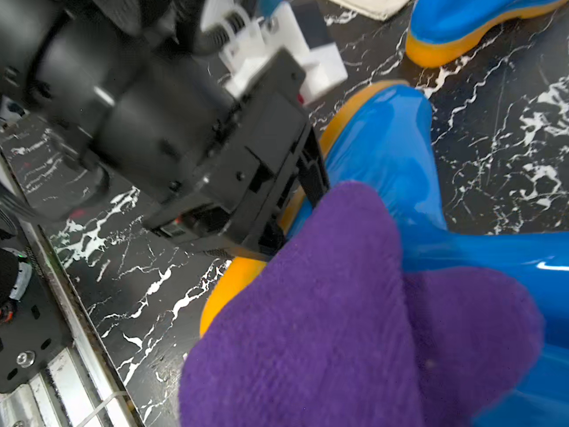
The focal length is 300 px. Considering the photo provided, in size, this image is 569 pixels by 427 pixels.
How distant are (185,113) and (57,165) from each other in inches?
14.21

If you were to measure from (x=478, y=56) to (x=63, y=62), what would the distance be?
393 millimetres

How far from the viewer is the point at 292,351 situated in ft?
0.179

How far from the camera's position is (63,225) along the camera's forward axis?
32.5 cm

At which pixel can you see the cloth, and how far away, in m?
(325, 355), 0.055 m

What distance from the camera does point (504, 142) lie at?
29.1 centimetres

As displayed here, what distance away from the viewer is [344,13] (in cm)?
40.4

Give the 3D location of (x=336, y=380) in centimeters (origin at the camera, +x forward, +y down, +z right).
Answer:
(5.3, 2.9, 0.9)

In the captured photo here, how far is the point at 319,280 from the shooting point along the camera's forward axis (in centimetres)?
6.4

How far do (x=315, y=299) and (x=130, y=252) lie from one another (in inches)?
11.32

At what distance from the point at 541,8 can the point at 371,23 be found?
0.172 meters

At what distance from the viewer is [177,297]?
0.269 metres

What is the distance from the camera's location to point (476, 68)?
1.095 ft

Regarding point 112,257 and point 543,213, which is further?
point 112,257

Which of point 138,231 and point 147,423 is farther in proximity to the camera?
point 138,231

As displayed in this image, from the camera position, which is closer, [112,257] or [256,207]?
[256,207]

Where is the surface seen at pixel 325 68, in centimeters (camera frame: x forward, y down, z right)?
(16.7, -7.4, 2.2)

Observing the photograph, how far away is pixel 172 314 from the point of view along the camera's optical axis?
10.34 inches
